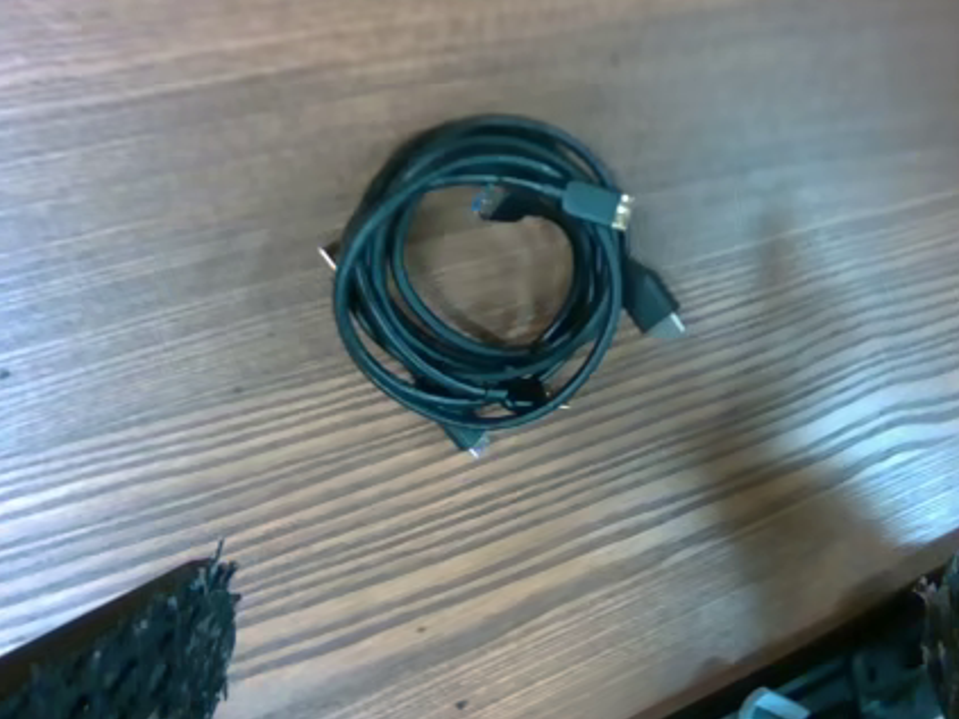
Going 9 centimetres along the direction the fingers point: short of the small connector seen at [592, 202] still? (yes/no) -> Yes
